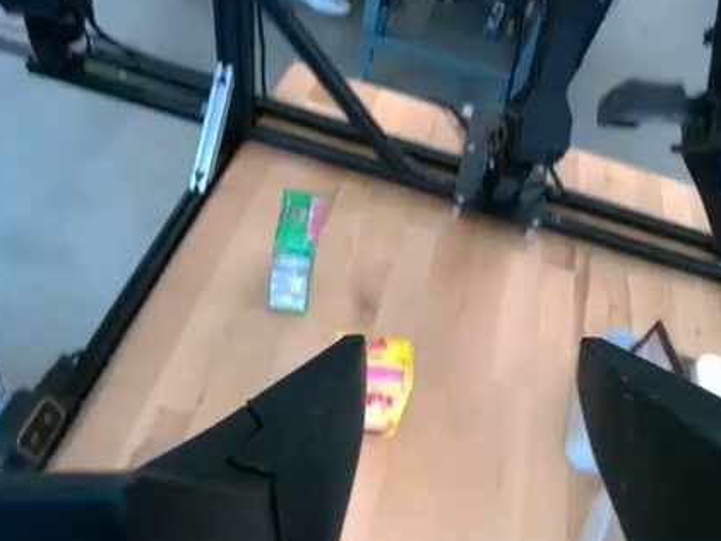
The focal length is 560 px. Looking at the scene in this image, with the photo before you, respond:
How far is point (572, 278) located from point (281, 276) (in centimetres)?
38.2

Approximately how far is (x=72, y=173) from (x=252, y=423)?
191.6 cm

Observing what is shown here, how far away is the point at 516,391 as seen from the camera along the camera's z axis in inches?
23.74

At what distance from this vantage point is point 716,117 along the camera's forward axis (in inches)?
12.06

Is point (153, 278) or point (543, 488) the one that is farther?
point (153, 278)

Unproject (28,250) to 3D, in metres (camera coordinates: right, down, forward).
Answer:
(-0.884, -0.053, 1.599)

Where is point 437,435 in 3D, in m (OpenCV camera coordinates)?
(0.080, 0.169, 0.564)

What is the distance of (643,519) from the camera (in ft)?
0.254

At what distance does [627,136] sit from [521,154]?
1931 millimetres

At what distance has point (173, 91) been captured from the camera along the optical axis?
2.581ft

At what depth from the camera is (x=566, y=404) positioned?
60.0 centimetres

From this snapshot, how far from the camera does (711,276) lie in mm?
726

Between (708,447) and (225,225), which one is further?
(225,225)

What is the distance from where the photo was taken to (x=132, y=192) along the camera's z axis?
1.756 m

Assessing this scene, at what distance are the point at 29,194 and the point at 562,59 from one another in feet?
5.293

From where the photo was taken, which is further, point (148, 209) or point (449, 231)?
point (148, 209)

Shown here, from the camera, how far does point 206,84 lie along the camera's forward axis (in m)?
0.787
